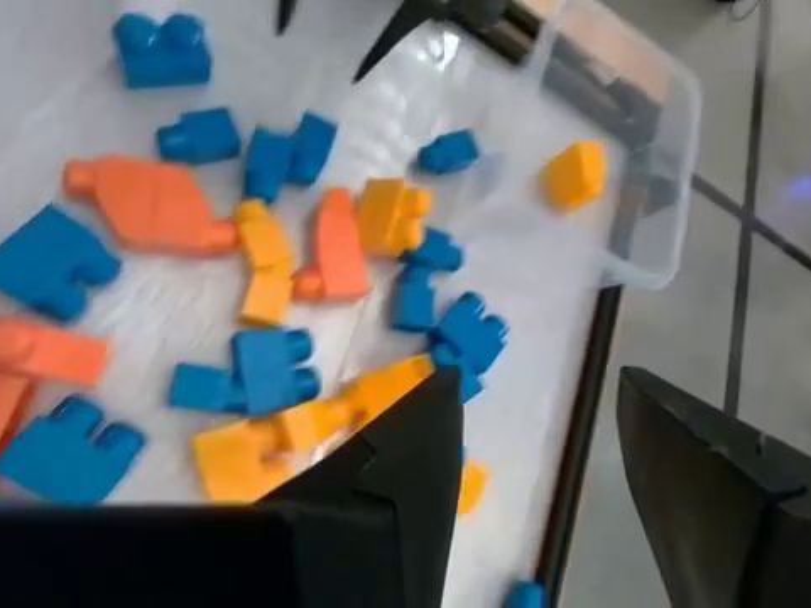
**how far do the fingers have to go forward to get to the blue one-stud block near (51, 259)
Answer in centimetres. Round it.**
Depth-wise, along the approach, the blue one-stud block near (51, 259) lies in front of the fingers by 26 cm.

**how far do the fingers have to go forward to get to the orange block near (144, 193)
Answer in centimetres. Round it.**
Depth-wise, along the approach, the orange block near (144, 193) lies in front of the fingers by 31 cm.

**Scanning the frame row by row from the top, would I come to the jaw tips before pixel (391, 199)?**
No.

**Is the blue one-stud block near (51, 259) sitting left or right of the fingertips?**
In this image, the blue one-stud block near (51, 259) sits on the gripper's left.

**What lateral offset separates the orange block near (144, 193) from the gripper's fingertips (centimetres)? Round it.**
The side-to-side move that centers the gripper on the orange block near (144, 193) is 26 cm left.

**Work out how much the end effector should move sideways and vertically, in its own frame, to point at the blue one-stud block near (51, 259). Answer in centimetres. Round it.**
The alignment correction needed for the blue one-stud block near (51, 259) in the gripper's own frame is 30 cm left and 4 cm down.

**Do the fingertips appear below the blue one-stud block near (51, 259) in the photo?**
Yes.

